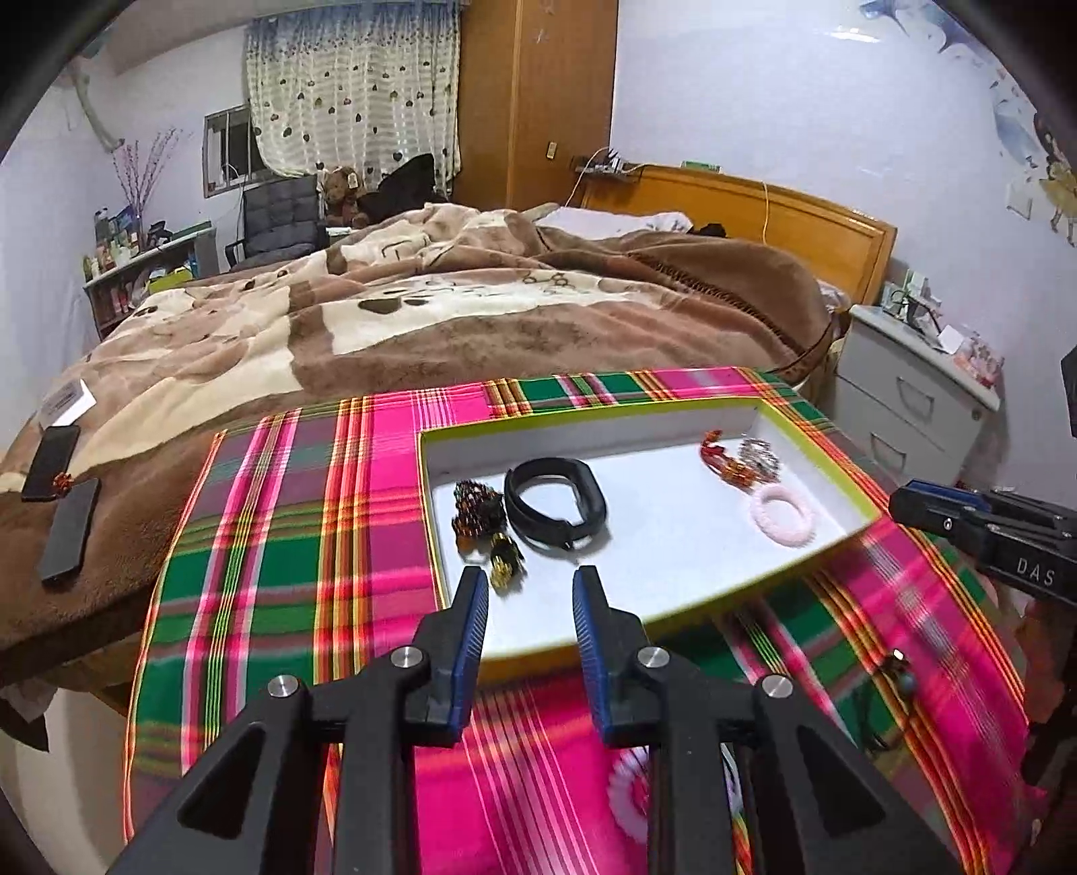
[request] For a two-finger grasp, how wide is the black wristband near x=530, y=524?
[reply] 5.5 cm.
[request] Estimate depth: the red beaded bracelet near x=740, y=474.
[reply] 26.9 cm.
